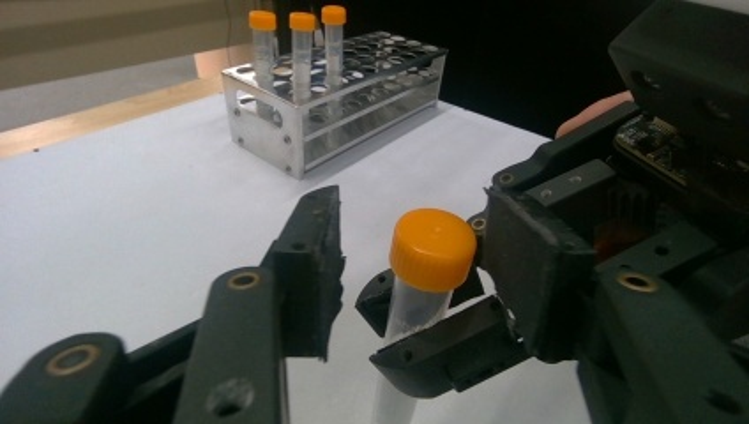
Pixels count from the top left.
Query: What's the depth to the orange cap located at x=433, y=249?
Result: ~94mm
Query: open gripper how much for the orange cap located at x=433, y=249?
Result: ~20mm
